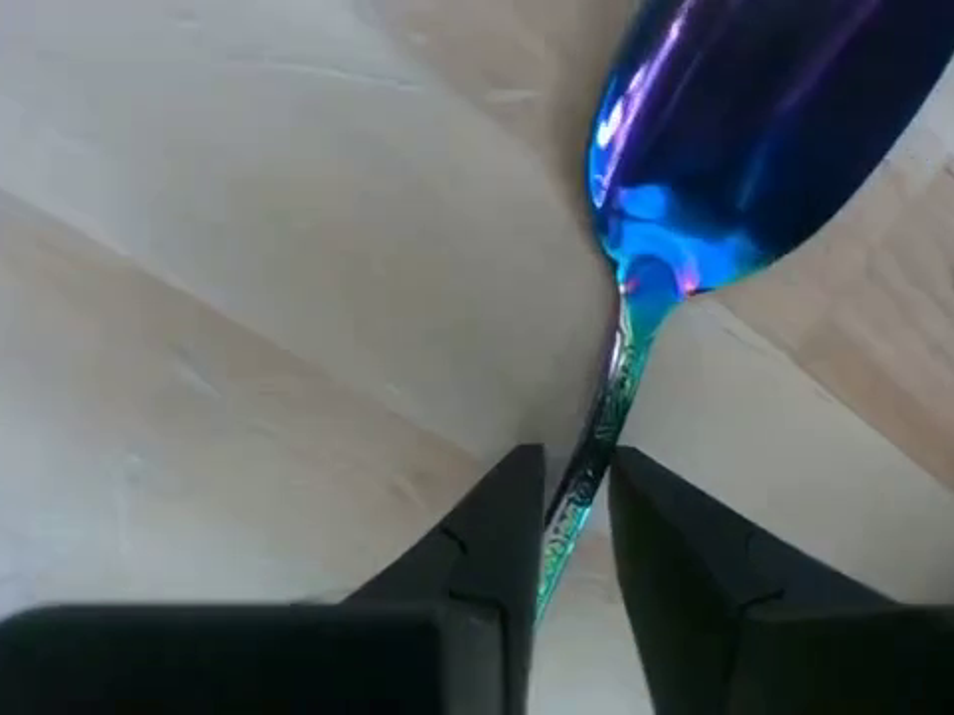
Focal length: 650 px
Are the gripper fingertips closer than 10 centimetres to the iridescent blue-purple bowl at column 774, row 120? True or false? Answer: True.
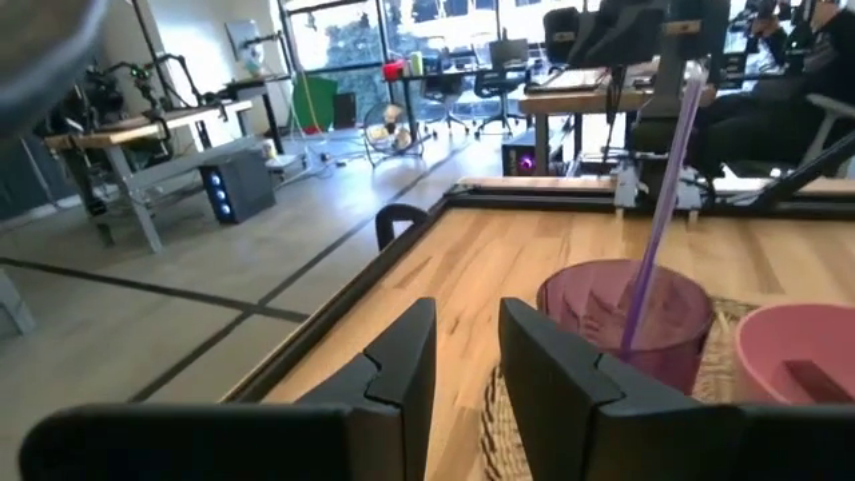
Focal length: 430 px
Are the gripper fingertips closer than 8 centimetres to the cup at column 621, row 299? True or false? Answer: False.
